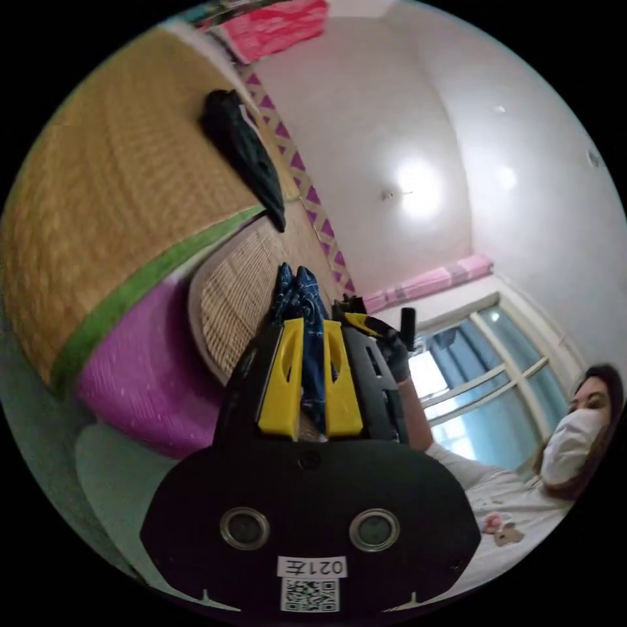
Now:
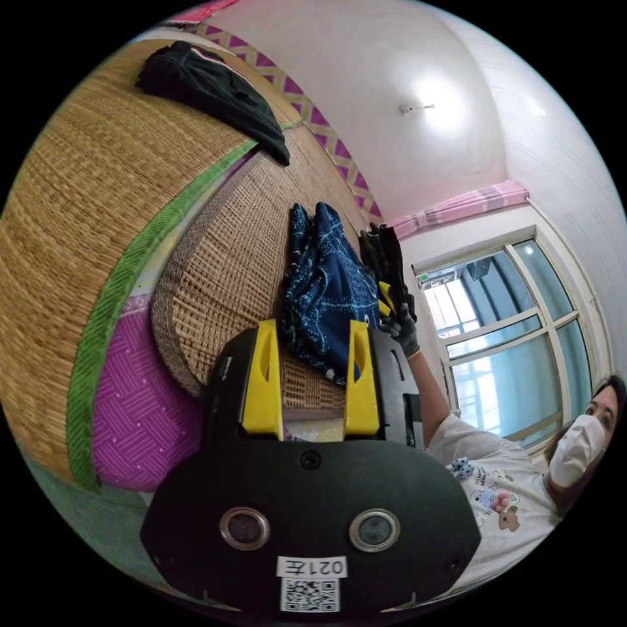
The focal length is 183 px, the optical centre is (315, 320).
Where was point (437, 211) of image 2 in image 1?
[405, 288]
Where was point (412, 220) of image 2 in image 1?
[382, 296]
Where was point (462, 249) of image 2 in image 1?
[429, 321]
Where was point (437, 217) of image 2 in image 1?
[406, 293]
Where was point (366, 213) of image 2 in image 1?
[341, 287]
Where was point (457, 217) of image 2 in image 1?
[424, 292]
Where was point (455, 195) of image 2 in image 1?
[424, 272]
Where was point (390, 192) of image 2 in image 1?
[365, 270]
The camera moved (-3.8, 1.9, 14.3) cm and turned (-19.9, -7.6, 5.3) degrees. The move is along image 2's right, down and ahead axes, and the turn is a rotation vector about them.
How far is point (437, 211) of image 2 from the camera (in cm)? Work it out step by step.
Match in image 1: (405, 288)
Lens distortion: too large to triangulate
Depth ≈ 184.5 cm
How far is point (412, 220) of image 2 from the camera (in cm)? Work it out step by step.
Match in image 1: (382, 296)
Lens distortion: too large to triangulate
Depth ≈ 202.7 cm
